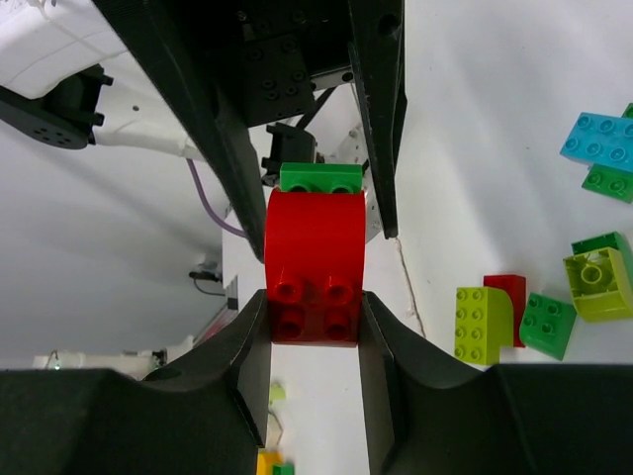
Input: Can you tell how far the red lego at x=315, y=230 is from the camera (inches)?
Output: 4.9
Input: Determine the distance from the red lego at x=315, y=230 to the small green brick at x=596, y=272. Report lengths in inches.
Output: 9.7
Input: width of the red lego at x=315, y=230 (inches)?
Output: 1.3
